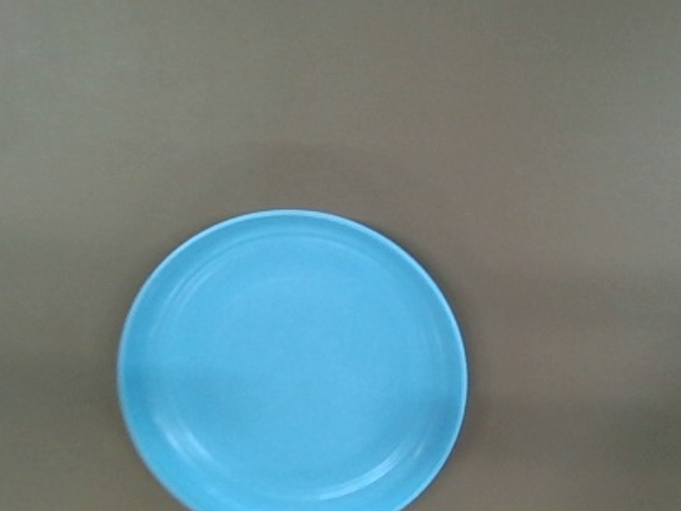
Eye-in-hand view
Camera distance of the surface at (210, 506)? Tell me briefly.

The surface at (210, 506) is at a depth of 38.8 centimeters.

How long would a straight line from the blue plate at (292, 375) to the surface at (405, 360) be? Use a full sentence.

The real-world distance between the blue plate at (292, 375) and the surface at (405, 360) is approximately 6.8 centimeters.

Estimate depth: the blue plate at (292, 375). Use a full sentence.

Relative to the camera, the blue plate at (292, 375) sits at a depth of 38.5 centimeters.

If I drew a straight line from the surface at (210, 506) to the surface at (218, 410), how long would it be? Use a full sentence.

The distance from the surface at (210, 506) to the surface at (218, 410) is 6.0 centimeters.

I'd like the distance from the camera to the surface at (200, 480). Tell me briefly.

The depth of the surface at (200, 480) is 39.1 centimeters.

